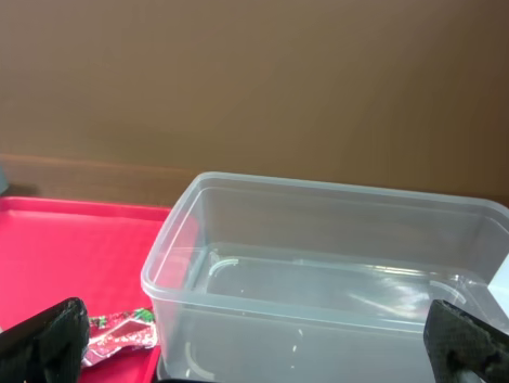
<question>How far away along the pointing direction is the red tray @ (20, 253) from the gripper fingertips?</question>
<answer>About 9.7 inches.</answer>
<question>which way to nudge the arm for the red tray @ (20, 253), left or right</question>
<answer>Left.</answer>
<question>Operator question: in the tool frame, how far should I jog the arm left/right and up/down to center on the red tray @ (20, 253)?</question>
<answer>10.4 inches to the left; 6.2 inches down.</answer>
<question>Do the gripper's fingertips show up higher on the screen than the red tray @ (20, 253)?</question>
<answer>No.</answer>
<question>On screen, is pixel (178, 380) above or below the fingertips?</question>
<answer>Below.</answer>
